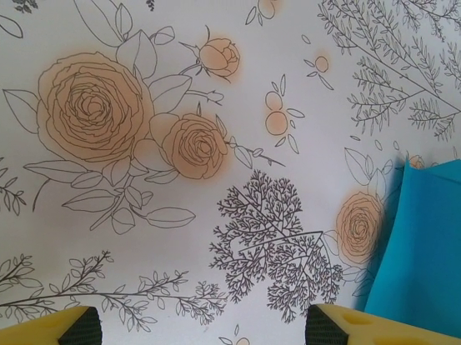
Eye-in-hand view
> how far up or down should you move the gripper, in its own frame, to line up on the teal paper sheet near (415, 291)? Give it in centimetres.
The gripper should go 5.5 cm down.
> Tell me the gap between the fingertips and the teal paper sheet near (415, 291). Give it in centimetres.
Close to 15.3 cm.
